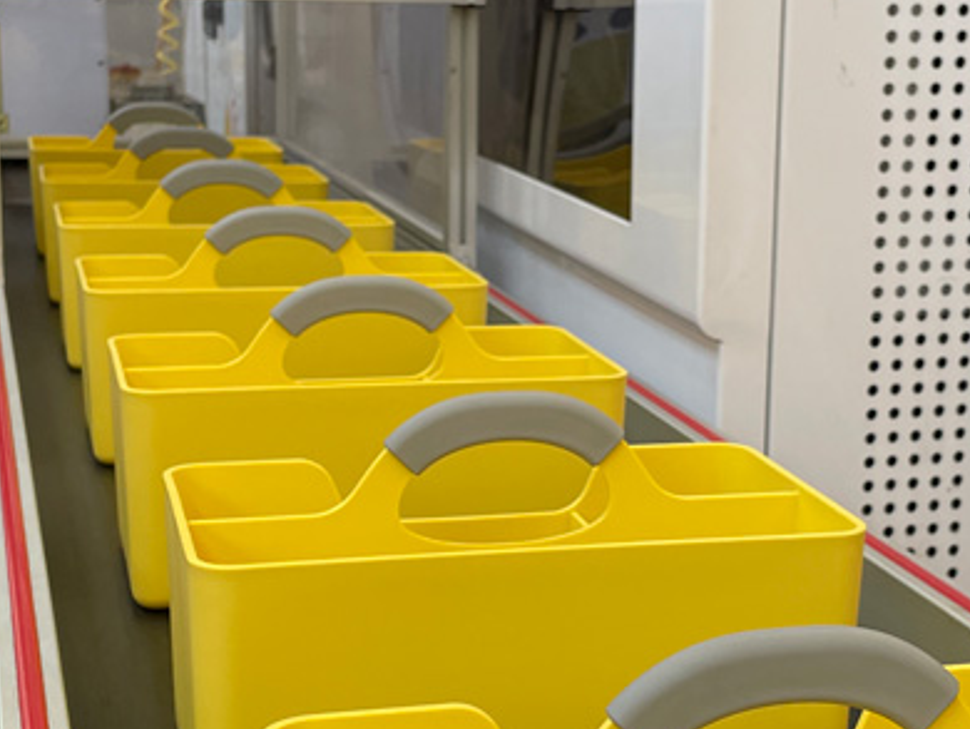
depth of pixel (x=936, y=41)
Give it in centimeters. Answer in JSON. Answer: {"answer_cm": 150.6}
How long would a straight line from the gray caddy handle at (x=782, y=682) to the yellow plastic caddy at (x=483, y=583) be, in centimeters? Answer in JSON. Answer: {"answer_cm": 16.5}
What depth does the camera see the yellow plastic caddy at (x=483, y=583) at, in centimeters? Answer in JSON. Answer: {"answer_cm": 112.5}
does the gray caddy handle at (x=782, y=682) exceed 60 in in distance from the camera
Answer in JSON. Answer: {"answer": false}
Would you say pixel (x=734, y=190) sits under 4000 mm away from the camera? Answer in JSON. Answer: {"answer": true}
